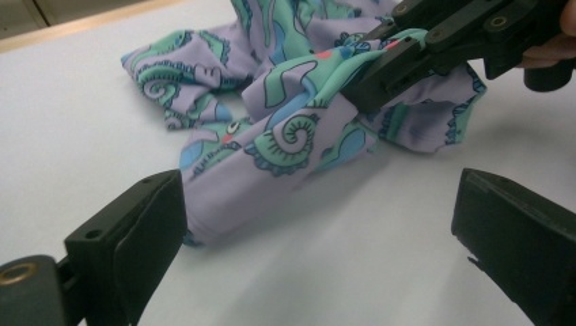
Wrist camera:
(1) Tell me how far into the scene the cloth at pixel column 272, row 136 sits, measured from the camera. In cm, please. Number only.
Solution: 12.6
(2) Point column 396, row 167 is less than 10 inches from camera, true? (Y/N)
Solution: Y
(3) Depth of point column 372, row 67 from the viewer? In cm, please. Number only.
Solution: 13.7
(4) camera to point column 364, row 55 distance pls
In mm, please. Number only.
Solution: 135
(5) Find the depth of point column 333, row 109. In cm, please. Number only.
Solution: 13.6
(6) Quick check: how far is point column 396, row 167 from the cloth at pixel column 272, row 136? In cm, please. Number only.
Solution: 9.5
